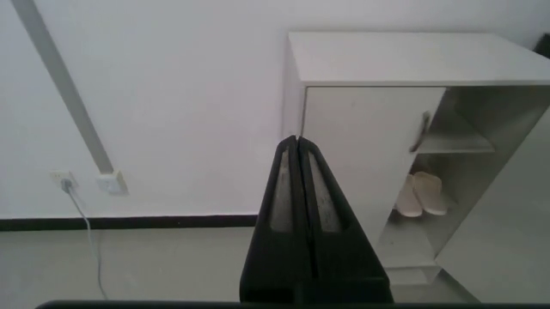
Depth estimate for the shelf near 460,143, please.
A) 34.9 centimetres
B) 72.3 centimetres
B
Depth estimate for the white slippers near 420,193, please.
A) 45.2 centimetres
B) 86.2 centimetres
B
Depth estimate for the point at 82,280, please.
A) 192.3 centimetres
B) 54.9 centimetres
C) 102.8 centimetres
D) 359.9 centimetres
C
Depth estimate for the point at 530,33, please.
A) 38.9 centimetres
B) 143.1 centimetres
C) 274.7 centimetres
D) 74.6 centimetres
D
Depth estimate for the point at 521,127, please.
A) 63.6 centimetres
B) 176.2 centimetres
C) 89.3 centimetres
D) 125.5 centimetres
A
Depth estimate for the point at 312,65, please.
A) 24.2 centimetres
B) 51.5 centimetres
B
